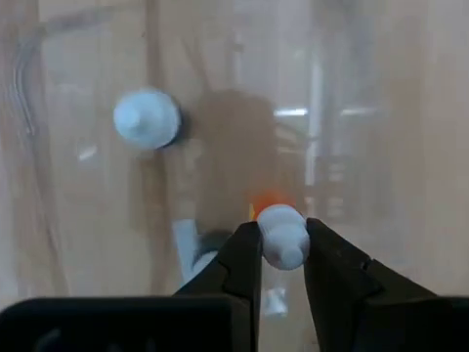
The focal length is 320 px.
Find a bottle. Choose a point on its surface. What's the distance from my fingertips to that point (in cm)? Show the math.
Where the fingertips would meet: pixel (282, 231), depth: about 10.9 cm
Bottle: pixel (280, 220), depth: about 9.5 cm
Forward = object depth - fingertip depth = 9.5 - 10.9 = -1.4 cm
Right of the fingertips: about -0.2 cm
Down from the fingertips: about -0.6 cm
Total distance = sqrt(forward^2 + right^2 + down^2) = sqrt((-1.4)^2 + (-0.2)^2 + (-0.6)^2) = 1.5 cm
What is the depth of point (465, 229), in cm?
14.6
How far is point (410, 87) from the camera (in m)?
0.134
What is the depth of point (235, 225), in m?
0.140
